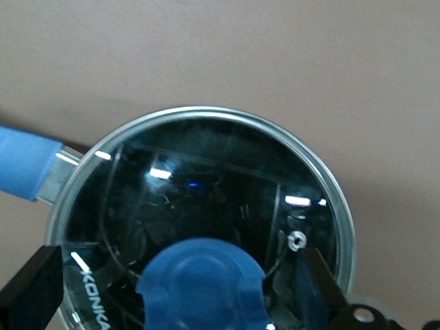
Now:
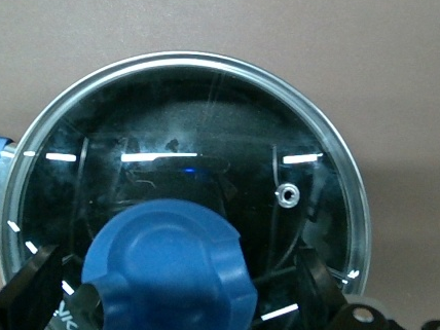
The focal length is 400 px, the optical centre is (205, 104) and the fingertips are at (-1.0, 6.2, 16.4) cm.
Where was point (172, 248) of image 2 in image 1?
[208, 275]
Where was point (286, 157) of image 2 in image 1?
[288, 197]
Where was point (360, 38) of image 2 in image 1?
[365, 105]
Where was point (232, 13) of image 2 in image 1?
[265, 61]
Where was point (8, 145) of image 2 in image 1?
[63, 149]
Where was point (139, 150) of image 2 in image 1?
[165, 167]
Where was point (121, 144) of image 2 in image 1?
[152, 158]
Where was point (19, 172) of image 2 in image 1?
[77, 178]
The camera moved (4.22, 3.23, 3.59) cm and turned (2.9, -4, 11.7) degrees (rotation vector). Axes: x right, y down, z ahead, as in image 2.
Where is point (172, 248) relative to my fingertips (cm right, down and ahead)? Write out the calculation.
In image 1: (208, 275)
Lens distortion: small
Corrected for the turn = (208, 275) rotated by (-2.9, 4, -11.7) degrees = (274, 293)
Parallax in x = 274 − 172 = 102 px
Pixels from centre = 274 − 205 = 69 px
Depth = (focal length × move right − pixels from centre × move ahead) / parallax = (400 × 4.22 − 69 × 3.59) / 102 = (1688 − 247.71) / 102 = 1440.29 / 102 = 14.1 cm
Right of the camera = (x − centre x) × depth / focal length = (172 − 205) × 14.1 / 400 = -1.2 cm
Down from the camera = (y − centre y) × depth / focal length = (248 − 104) × 14.1 / 400 = 5.1 cm
Offset = (right, down, depth) − fingertips = (-1.2, 5.1, 14.1) − (-1.0, 6.2, 16.4) = (-0.2, -1.1, -2.3) cm
Between the fingers? maybe
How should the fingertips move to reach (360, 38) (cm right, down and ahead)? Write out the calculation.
In image 1: (365, 105)
Lens distortion: small
Corrected for the turn = (365, 105) rotated by (-2.9, 4, -11.7) degrees = (397, 89)
Parallax in y = 89 − 38 = 51 px
Pixels from centre = 89 − 104 = -15 px
Depth = (focal length × move down − pixels from centre × move ahead) / parallax = (400 × 3.23 − (-15) × 3.59) / 51 = (1292 − (-53.85)) / 51 = 1345.85 / 51 = 26.4 cm
Right of the camera = (x − centre x) × depth / focal length = (360 − 205) × 26.4 / 400 = 10.2 cm
Down from the camera = (y − centre y) × depth / focal length = (38 − 104) × 26.4 / 400 = -4.4 cm
Offset = (right, down, depth) − fingertips = (10.2, -4.4, 26.4) − (-1.0, 6.2, 16.4) = (11.2, -10.6, 10.0) cm
Between the fingers? no
